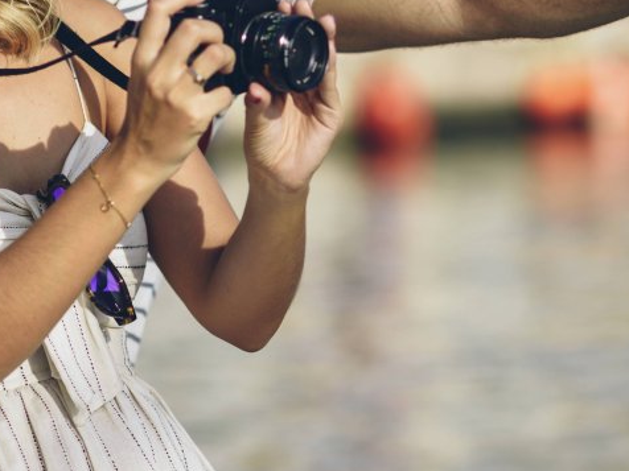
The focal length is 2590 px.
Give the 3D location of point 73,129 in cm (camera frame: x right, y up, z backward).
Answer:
(-33, 14, -351)

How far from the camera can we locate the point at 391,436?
540 inches

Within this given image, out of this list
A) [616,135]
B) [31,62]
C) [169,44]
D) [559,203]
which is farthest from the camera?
[616,135]

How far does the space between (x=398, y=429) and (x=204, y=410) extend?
124 cm

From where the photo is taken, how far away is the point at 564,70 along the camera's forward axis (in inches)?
1165

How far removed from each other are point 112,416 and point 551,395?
37.2 feet

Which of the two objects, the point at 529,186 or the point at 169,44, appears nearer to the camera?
the point at 169,44

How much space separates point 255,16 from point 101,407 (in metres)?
0.58

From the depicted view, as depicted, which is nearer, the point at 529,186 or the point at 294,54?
the point at 294,54

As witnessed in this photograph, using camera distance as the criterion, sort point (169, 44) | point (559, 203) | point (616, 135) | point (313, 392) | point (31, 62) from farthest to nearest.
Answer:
point (616, 135) → point (559, 203) → point (313, 392) → point (31, 62) → point (169, 44)

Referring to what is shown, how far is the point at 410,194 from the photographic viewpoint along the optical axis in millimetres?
25191

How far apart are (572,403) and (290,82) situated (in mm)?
11296

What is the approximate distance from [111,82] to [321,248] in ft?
59.3

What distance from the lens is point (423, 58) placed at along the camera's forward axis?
2942cm

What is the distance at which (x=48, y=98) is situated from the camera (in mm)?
3509

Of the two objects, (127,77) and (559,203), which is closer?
(127,77)

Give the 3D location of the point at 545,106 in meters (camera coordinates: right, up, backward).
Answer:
(2.62, 1.47, -29.37)

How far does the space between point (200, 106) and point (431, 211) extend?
20.9 metres

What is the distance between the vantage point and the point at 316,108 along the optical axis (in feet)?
11.0

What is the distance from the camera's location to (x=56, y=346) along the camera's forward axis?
10.8 ft

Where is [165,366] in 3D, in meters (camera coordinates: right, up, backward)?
(-0.91, -0.80, -16.07)

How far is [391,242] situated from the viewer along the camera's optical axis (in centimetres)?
2185

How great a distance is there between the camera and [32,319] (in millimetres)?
3044
